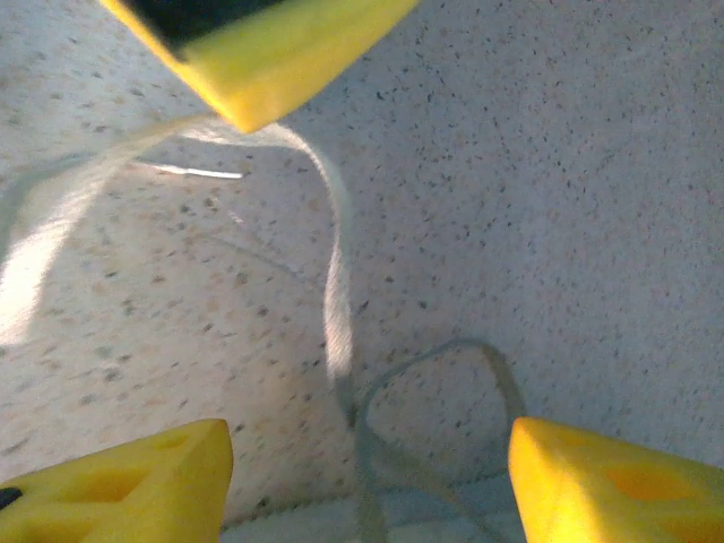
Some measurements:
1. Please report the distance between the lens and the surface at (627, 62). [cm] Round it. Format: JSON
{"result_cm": 27}
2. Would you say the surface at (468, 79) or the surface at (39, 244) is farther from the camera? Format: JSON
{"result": "surface at (468, 79)"}
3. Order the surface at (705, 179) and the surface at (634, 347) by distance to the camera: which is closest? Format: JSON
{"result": "surface at (634, 347)"}
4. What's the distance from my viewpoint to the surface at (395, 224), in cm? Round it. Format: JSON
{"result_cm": 19}
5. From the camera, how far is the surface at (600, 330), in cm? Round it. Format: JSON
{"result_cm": 23}
